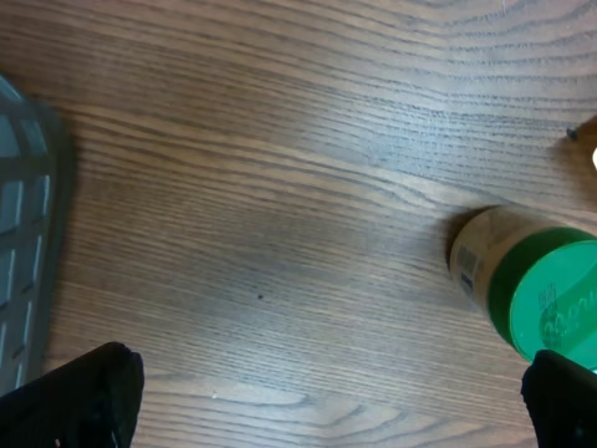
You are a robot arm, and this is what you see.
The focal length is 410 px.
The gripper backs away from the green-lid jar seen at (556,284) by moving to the left.
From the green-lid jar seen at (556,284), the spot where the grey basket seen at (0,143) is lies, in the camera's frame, 23 cm to the left, 6 cm up and 2 cm back.
